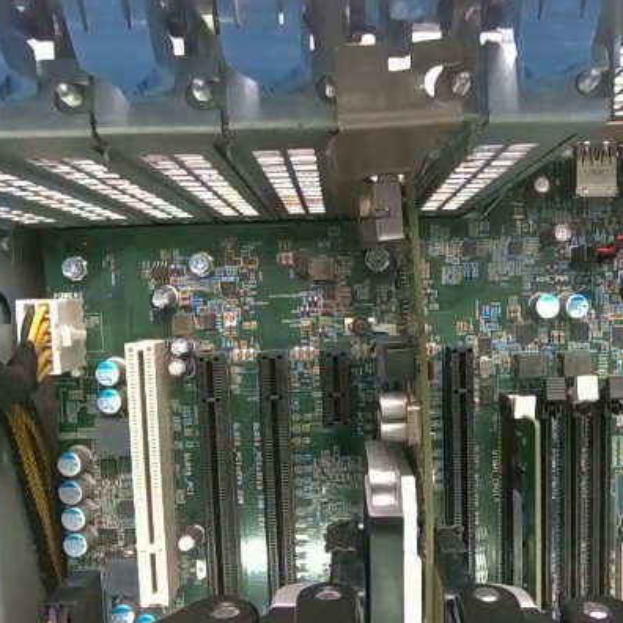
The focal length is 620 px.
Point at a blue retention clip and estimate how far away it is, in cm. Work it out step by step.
Location: (261, 24)
Edges: (219, 28), (302, 19)
Size in pixels = sqrt((302 - 219)^2 + (28 - 19)^2) = 83 px
Physical size: about 1.1 cm
Distance from the camera = focal length * physical size / size in pixels = 620 * 1.1 / 83 = 8.2 cm
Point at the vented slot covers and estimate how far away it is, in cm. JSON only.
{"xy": [176, 180], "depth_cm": 13.5}
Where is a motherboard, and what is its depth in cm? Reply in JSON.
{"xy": [255, 290], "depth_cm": 20.7}
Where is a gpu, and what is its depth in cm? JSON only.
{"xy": [394, 496], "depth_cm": 13.5}
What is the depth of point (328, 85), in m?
0.097
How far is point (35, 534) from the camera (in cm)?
20.2
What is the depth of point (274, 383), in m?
0.206
